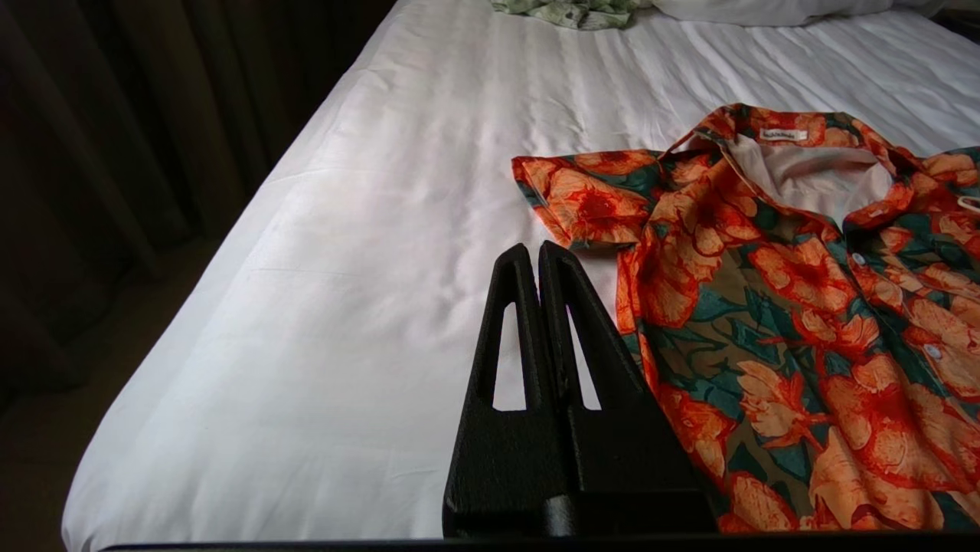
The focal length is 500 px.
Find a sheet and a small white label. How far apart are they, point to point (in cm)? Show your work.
Sheet: pixel (273, 438), depth ≈ 26.9 cm
Small white label: pixel (794, 135), depth ≈ 64.6 cm
Gap across the image ≈ 58.5 cm
Depth gap = 64.6 − 26.9 = 37.7 cm
Straight-line distance = √(gap across the image² + depth gap²) = √(58.5² + 37.7²) = 69.6 cm
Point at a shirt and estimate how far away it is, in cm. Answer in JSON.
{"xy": [794, 234], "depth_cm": 49.6}
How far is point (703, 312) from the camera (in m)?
0.41
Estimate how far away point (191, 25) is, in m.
1.12
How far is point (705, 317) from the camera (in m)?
0.40
